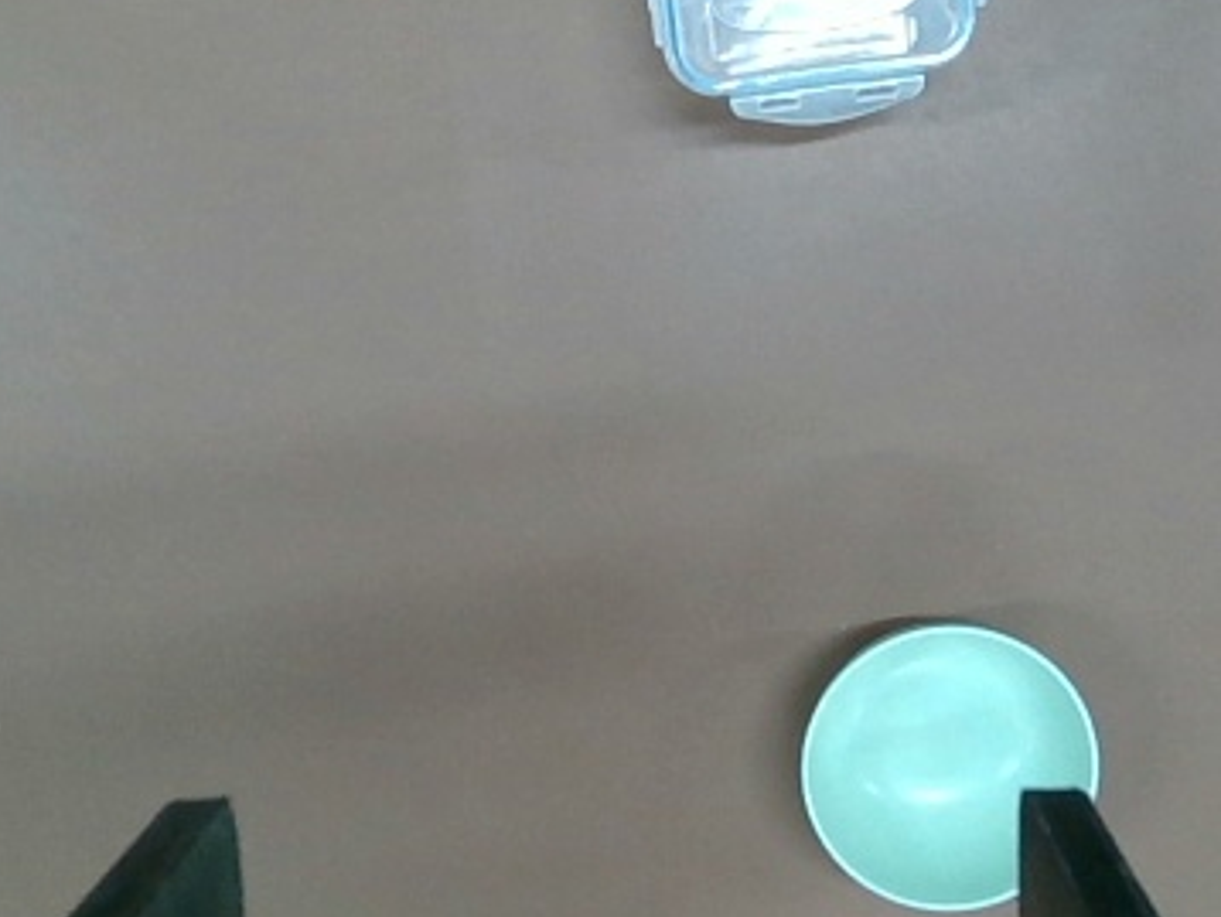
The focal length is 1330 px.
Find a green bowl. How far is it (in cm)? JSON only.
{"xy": [949, 720], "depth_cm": 64.2}
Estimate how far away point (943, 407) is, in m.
0.63
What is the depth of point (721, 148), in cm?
62.5
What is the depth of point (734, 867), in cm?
65.3
